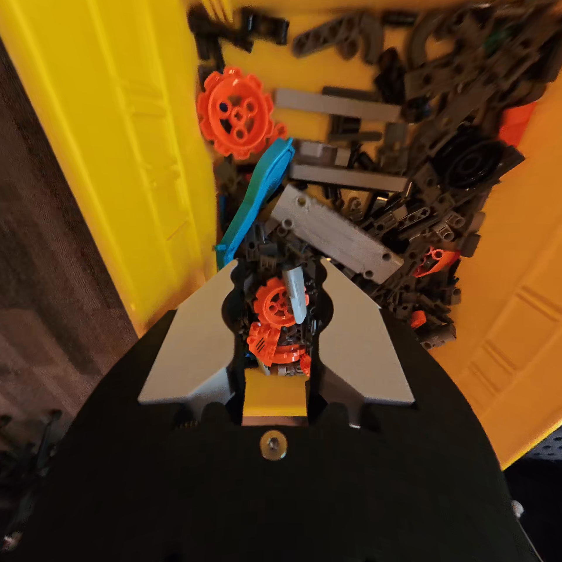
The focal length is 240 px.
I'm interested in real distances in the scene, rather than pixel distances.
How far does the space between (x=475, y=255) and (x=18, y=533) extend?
2365 mm

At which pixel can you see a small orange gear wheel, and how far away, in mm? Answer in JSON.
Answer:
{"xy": [278, 304], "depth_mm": 171}

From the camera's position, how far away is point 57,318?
115.1 cm

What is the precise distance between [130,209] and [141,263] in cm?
1.9

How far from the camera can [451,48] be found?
11.9 cm

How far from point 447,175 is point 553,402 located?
141 mm

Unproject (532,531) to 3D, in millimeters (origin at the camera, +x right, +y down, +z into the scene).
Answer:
(315, 315, 296)

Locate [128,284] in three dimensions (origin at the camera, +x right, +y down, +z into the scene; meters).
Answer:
(-0.053, 0.001, 0.081)

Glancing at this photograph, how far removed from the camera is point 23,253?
0.963 metres

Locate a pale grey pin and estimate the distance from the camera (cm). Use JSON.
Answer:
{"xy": [294, 293], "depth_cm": 15.8}

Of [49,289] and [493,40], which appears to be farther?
[49,289]

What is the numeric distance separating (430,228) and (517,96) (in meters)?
0.075

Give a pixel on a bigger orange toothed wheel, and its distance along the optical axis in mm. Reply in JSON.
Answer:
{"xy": [235, 112], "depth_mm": 126}

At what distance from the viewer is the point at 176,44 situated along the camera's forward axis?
0.331 feet

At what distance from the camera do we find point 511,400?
15.4 cm

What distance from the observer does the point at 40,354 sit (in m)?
1.288

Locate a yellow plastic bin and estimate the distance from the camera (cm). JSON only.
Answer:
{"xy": [127, 146], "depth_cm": 7.7}

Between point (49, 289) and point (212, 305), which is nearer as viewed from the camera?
point (212, 305)

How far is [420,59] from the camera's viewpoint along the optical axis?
11.8 centimetres

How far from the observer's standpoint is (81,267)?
39.40 inches
